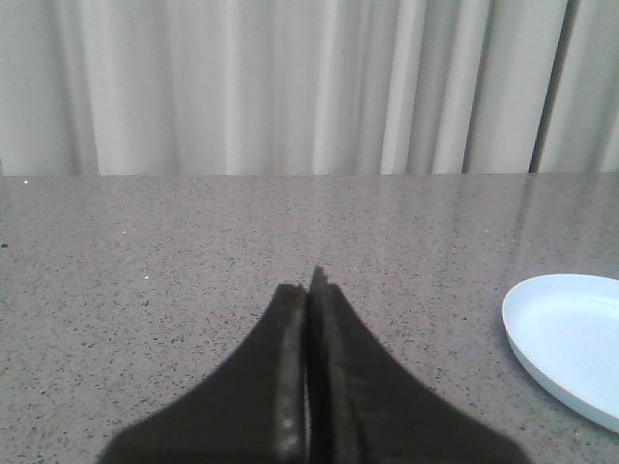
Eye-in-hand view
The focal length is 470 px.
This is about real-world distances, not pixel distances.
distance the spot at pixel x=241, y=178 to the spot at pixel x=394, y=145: 234 millimetres
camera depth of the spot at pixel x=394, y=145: 714 millimetres
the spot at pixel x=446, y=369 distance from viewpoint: 344 millimetres
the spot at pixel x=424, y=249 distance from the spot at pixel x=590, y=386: 208 millimetres
